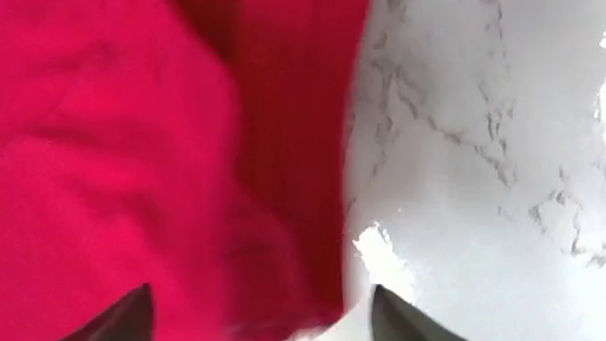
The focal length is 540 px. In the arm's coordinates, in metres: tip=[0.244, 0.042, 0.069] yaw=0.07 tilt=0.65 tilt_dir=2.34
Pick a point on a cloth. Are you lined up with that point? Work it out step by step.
Cloth: at (86, 85)
Spot straight below the gripper: (323, 236)
Error right in the image ~ -0.104 m
Error up in the image ~ 0.046 m
Image right, in the arm's axes = (cos(yaw), sin(yaw)) = (cos(0.07), sin(0.07)) = (0.998, 0.070)
Image up, in the arm's axes = (-sin(yaw), cos(yaw)) = (-0.070, 0.998)
Move = error right * image right + error up * image up = -0.104 * (0.998, 0.070) + 0.046 * (-0.070, 0.998) = (-0.107, 0.039) m
Target = tip + move = (0.244, 0.042) + (-0.107, 0.039) = (0.137, 0.081) m
Distance to move = sqrt((-0.107)**2 + 0.039**2) = 0.114 m
Lined up (within 0.02 m)? 0.114 >= 0.02, so no
